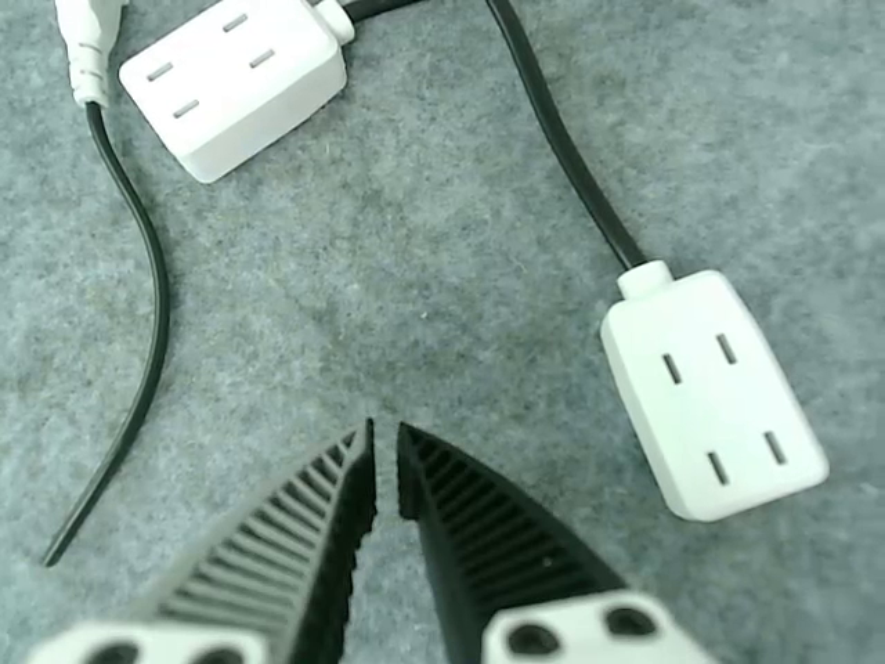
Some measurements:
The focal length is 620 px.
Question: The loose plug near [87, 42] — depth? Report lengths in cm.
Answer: The loose plug near [87, 42] sits about 17.5 centimetres away.

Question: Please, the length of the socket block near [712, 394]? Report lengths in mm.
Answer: 56 millimetres or so.

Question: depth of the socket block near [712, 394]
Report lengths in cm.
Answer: Approximately 13.2 centimetres.

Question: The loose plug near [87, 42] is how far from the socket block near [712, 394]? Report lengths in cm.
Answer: It's about 18.6 centimetres.

